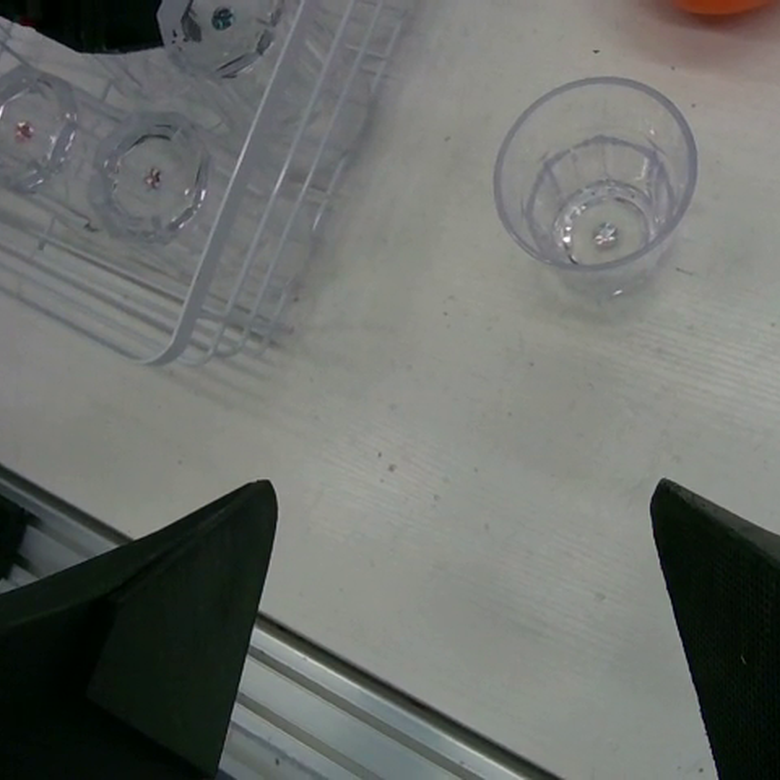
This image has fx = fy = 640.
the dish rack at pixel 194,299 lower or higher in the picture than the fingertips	higher
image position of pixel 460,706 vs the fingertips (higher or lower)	lower
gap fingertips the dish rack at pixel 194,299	19.3 centimetres
